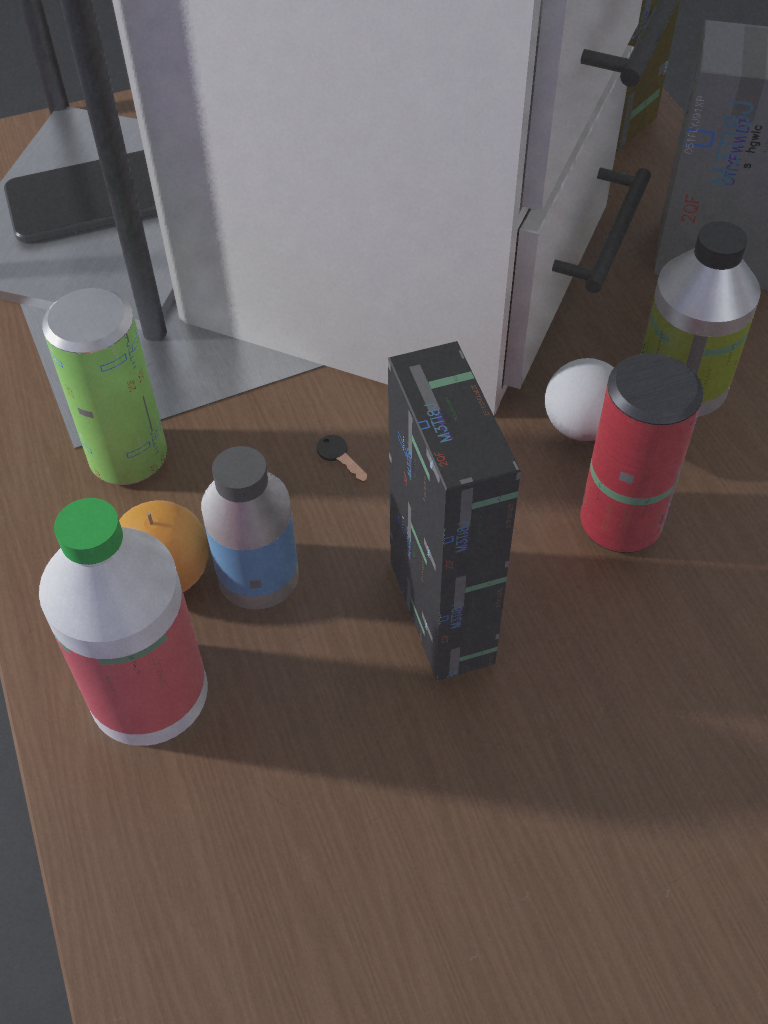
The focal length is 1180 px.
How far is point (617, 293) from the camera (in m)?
0.89
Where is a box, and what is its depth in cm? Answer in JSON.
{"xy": [449, 506], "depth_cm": 55.9}
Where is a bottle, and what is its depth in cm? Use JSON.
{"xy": [250, 530], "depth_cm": 66.7}
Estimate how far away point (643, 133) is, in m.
1.00
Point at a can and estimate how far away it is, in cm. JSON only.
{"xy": [639, 450], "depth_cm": 66.6}
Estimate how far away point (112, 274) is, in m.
0.89
